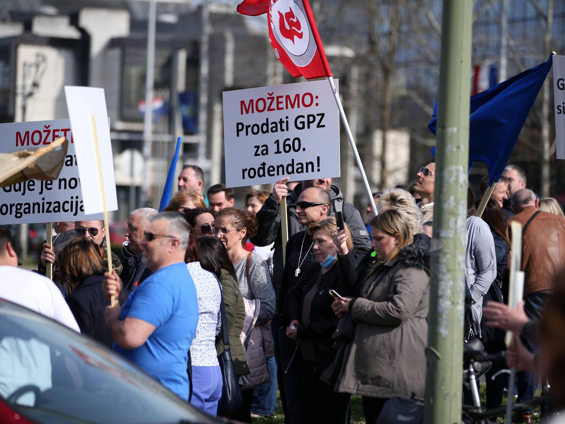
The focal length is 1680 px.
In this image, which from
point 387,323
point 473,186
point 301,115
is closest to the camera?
point 387,323

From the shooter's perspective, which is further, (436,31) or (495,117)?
(436,31)

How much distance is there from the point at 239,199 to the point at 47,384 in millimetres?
72588

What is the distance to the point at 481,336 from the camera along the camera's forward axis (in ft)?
42.8

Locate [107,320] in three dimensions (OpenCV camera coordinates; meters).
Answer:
(-0.96, 0.60, 9.25)

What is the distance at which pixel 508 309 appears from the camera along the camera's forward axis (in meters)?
7.43

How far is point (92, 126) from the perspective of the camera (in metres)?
10.7

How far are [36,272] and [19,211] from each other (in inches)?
181

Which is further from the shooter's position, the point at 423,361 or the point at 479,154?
the point at 479,154

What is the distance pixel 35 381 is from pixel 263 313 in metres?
6.29

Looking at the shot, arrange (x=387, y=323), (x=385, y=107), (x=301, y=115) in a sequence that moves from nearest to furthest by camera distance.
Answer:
1. (x=387, y=323)
2. (x=301, y=115)
3. (x=385, y=107)

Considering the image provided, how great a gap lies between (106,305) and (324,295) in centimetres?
155

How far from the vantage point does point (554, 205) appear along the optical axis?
1577 cm

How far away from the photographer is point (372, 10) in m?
50.9

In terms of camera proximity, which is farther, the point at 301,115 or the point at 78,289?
the point at 301,115

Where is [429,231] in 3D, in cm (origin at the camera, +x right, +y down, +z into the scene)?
(111, 15, 1263)

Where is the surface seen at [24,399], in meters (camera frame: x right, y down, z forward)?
(-1.02, 0.74, 6.61)

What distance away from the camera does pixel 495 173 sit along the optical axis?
14217 mm

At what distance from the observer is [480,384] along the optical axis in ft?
63.8

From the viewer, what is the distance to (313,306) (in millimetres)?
11755

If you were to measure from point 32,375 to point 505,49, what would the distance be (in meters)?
42.0

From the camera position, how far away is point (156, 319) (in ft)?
29.3

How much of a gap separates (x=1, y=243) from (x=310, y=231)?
3.19 meters
